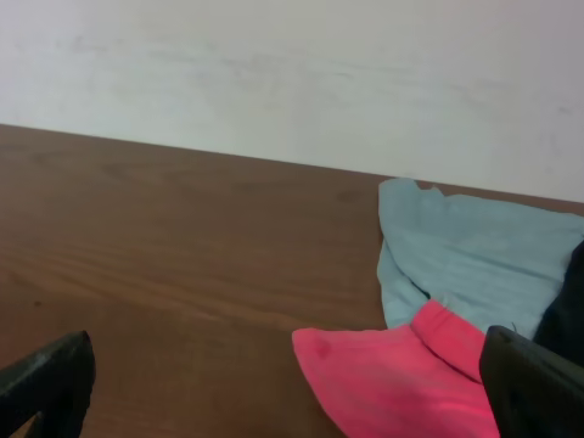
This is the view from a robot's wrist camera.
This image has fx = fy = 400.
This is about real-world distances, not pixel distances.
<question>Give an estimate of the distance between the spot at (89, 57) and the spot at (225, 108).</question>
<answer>22.0 centimetres.</answer>
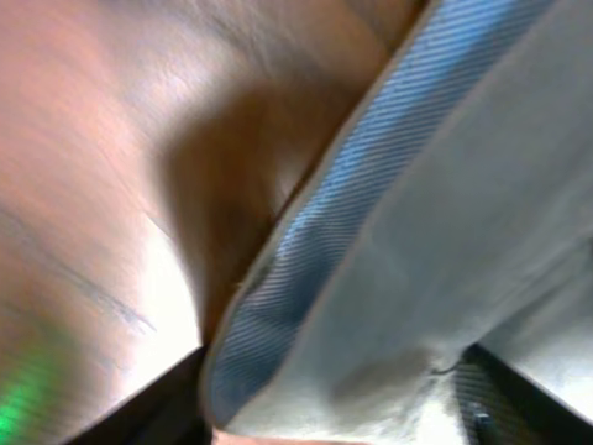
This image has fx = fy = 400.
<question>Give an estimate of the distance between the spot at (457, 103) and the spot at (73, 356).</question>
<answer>10.3 centimetres.</answer>
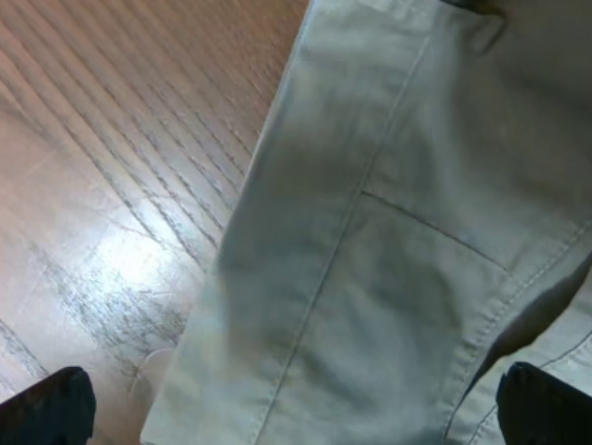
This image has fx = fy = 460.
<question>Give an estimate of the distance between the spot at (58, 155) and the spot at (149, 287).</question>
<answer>6.0 centimetres.</answer>
